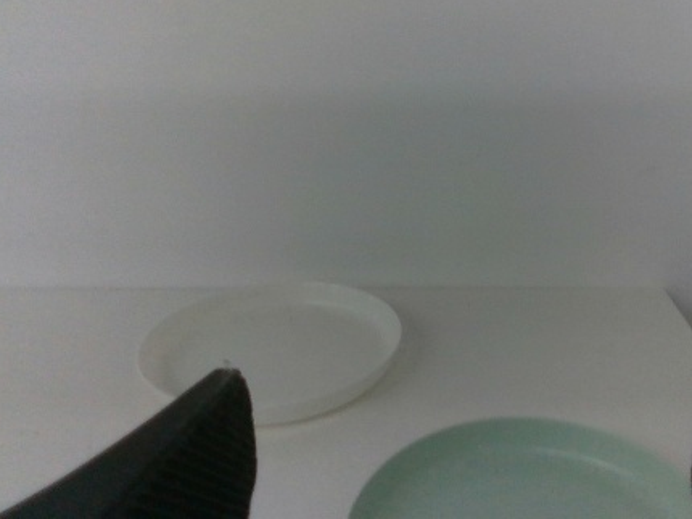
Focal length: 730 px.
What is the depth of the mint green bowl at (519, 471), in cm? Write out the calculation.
Physical size ≈ 16.8 cm
Opposite edges: (380, 468), (675, 468)
Size in the image = 675 - 380 = 295 px
Depth = focal length * physical size / size in the image = 730 * 16.8 / 295 = 41.6 cm
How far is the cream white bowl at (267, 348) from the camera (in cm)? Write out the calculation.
Physical size ≈ 18.2 cm
Opposite edges: (141, 373), (400, 336)
Size in the image = sqrt((400 - 141)^2 + (373 - 336)^2) = 262 px
Depth = focal length * physical size / size in the image = 730 * 18.2 / 262 = 50.7 cm
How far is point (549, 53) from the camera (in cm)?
60.2
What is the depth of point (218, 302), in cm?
58.5
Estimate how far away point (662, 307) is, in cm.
63.3
